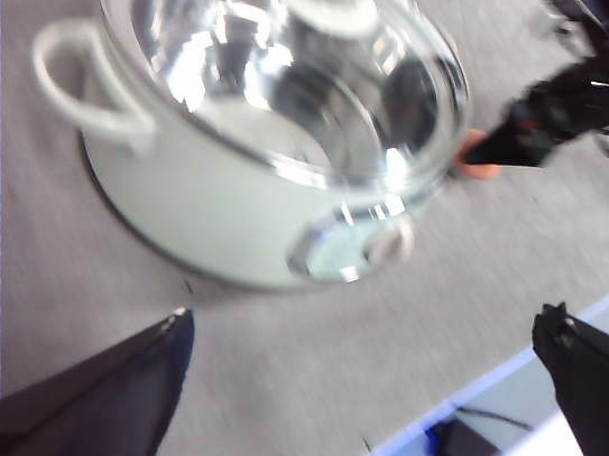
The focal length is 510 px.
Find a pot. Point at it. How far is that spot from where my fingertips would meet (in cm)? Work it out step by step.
Where the fingertips would meet: at (367, 324), depth ≈ 13.3 cm
Pot: at (270, 113), depth ≈ 44.2 cm
Forward = object depth − fingertip depth = 44.2 − 13.3 = 30.9 cm
Right of the fingertips ≈ -8.4 cm
Down from the fingertips ≈ -12.1 cm
Distance = √(forward² + right² + down²) = √(30.9² + (-8.4)² + (-12.1)²) = 34.2 cm
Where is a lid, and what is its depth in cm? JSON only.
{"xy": [295, 55], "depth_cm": 40.1}
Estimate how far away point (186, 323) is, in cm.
12.6
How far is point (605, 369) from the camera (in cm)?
10.2
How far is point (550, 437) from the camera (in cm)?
40.2
